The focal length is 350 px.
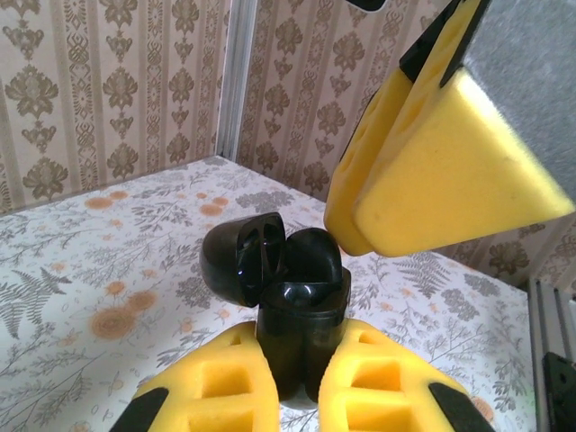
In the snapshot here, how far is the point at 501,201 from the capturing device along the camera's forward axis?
0.069 meters

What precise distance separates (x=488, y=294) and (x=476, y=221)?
1.938 feet

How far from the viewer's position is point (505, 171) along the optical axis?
0.217 ft

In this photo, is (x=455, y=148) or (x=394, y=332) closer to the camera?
(x=455, y=148)

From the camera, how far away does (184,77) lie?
28.50 inches

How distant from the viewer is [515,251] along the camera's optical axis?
0.648 meters

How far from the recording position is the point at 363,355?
7.9 cm

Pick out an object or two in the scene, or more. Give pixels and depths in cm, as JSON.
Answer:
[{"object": "open charging case", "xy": [301, 307], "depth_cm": 8.5}]

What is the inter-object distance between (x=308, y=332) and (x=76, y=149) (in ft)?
2.113

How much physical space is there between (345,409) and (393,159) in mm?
51

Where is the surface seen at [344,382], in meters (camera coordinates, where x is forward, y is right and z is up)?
(0.072, 0.011, -0.034)

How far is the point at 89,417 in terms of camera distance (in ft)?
0.961

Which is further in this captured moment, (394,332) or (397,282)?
(397,282)

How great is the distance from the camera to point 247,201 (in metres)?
0.686

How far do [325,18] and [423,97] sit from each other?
0.715m

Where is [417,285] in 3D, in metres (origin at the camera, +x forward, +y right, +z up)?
(0.555, 0.200, -0.110)

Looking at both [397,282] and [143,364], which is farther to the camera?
[397,282]

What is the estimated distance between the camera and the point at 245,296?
0.089 meters
